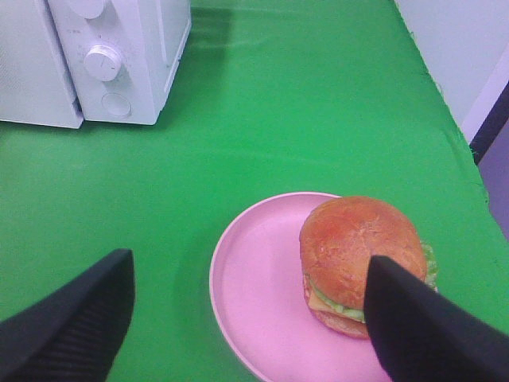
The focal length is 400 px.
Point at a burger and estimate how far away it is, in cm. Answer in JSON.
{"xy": [358, 255], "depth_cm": 30.8}
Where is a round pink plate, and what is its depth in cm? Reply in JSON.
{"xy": [254, 302], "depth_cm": 36.8}
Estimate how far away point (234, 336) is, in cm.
34.3
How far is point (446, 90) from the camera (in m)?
0.644
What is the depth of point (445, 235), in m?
0.448
